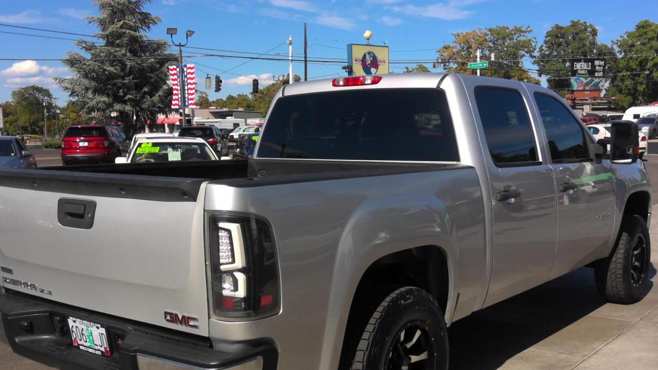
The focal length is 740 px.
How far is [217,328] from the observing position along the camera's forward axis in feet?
9.51

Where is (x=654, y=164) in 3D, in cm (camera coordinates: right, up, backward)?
(1177, 75, -2649)

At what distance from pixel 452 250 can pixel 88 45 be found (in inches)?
1621

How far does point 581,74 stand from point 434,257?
76791 millimetres

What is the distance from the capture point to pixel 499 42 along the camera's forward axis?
2760 inches

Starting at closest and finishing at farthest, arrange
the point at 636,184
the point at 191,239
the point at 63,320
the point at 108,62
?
the point at 191,239 < the point at 63,320 < the point at 636,184 < the point at 108,62

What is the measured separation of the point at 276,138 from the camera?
542 centimetres

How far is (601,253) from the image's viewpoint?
5.98 meters

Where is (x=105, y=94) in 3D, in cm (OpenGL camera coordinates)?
(-1259, 509, -4188)

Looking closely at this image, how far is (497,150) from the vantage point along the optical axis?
4599mm

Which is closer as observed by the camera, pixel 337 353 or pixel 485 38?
pixel 337 353

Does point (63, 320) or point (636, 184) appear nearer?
point (63, 320)

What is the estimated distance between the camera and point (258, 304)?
2.90 metres

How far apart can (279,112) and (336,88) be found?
554 mm

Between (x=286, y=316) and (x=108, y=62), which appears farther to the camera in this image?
(x=108, y=62)

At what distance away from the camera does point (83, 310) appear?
11.3ft

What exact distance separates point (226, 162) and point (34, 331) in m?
2.35

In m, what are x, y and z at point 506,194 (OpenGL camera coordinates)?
(1.07, -0.06, -4.43)

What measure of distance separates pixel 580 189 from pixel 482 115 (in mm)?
1241

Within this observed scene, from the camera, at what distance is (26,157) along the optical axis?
15.3 meters

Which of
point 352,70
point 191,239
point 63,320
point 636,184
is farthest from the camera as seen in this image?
point 352,70

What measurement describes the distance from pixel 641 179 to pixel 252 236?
15.7 feet

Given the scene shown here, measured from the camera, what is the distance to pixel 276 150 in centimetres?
539
